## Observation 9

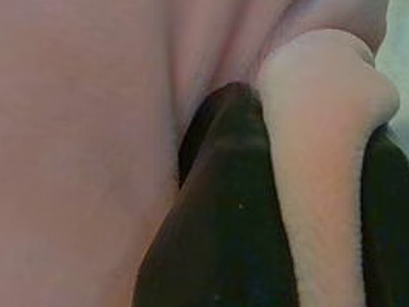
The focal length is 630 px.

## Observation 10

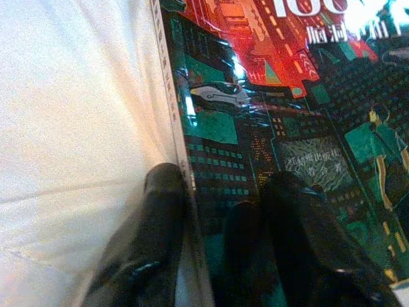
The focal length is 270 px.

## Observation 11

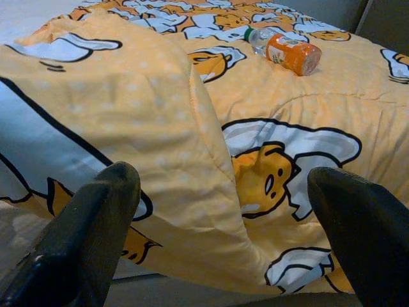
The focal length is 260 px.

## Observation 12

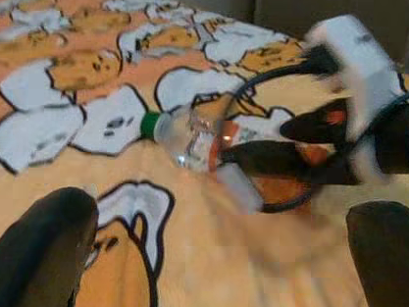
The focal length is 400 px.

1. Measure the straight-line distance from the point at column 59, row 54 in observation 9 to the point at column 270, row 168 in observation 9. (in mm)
35 mm
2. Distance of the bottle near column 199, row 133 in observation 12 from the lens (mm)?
400 mm
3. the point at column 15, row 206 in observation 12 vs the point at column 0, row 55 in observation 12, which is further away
the point at column 0, row 55 in observation 12
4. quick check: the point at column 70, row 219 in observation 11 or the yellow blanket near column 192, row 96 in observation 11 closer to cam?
the point at column 70, row 219 in observation 11
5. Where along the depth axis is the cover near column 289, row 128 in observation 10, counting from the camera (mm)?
110 mm
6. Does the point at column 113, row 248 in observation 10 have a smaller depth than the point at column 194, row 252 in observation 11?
yes
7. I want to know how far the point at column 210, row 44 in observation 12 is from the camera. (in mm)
650 mm
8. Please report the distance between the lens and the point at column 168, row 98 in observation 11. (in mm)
304 mm
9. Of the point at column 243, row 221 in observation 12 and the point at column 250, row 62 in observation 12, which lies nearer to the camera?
the point at column 243, row 221 in observation 12
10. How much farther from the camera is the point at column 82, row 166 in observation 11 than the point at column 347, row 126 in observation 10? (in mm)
120 mm
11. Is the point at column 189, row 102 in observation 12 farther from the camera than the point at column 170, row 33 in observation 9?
yes
